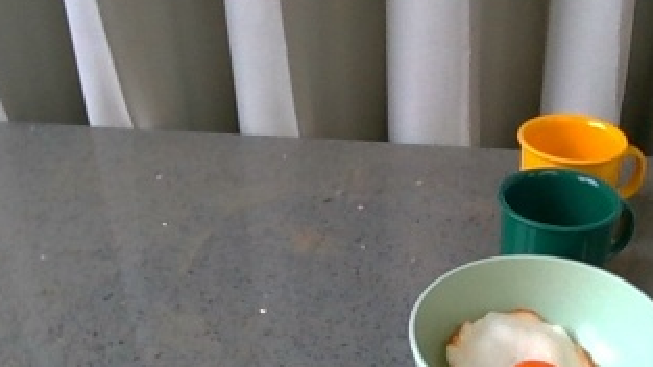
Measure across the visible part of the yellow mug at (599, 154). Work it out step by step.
Actual size ≈ 9.7 cm
Opposite edges: (517, 132), (646, 167)
Apparent size = √((646 − 517)² + (167 − 132)²) = 134 px
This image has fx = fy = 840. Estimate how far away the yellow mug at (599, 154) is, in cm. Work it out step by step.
Distance = focal length × actual size ÷ apparent size = 840 × 9.7 ÷ 134 = 60.8 cm
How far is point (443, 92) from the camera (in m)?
0.68
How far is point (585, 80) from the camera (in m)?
0.67
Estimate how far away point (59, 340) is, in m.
0.49
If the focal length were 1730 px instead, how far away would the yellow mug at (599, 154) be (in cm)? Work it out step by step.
Distance = focal length × actual size ÷ apparent size = 1730 × 9.7 ÷ 134 = 125.2 cm
